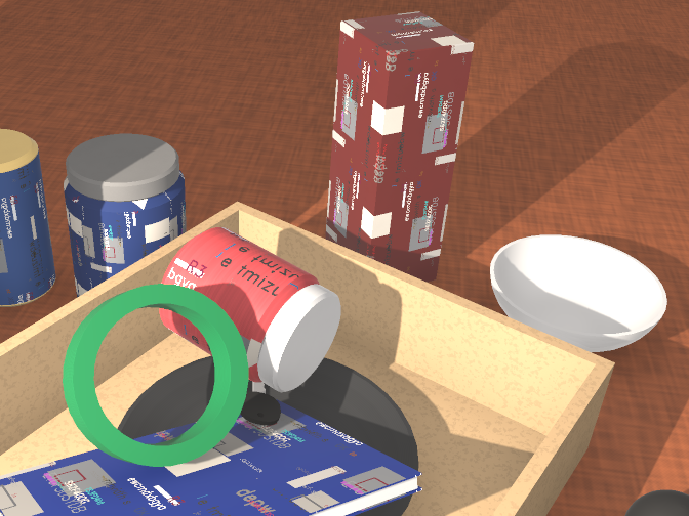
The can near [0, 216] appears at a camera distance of 61 cm.
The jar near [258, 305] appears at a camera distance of 51 cm.
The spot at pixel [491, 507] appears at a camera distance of 53 cm.
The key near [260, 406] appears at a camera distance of 53 cm.
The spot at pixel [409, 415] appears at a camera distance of 59 cm.
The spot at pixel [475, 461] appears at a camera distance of 56 cm.
